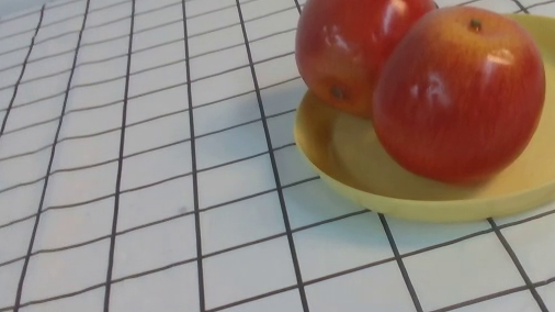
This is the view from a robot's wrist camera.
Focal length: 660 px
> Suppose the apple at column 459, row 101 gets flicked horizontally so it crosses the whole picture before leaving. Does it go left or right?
left
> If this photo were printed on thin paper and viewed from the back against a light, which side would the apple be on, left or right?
left
